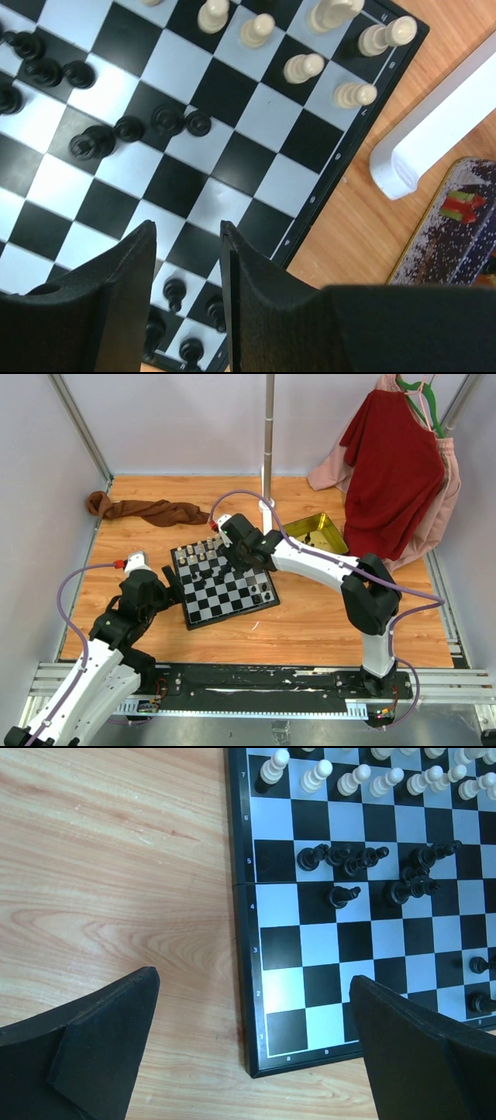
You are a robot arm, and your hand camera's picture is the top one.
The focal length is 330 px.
Question: Looking at the image, is the yellow tin seen at (448, 233) situated on the gripper's left or right?
Answer: Right.

Question: How far in the gripper's pointing direction does the yellow tin seen at (448, 233) lie beyond the fingertips in centimeters?
Answer: Around 3.5 centimeters.

